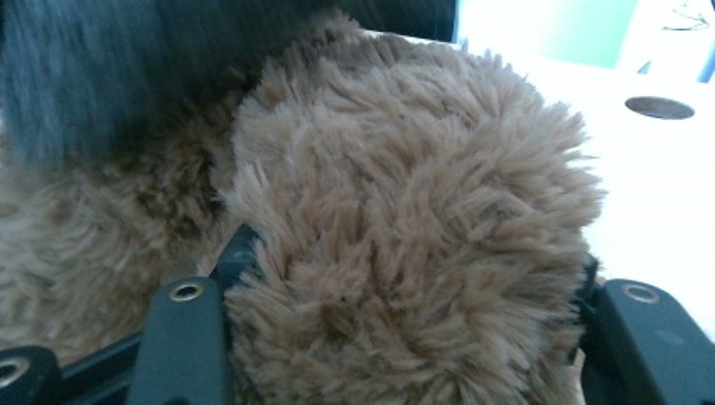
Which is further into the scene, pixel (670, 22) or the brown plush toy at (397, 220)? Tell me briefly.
Pixel (670, 22), by depth.
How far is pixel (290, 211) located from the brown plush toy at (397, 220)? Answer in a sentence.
It's about 0.9 inches.
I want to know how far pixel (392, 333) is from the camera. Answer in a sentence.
It's 2.6 inches away.
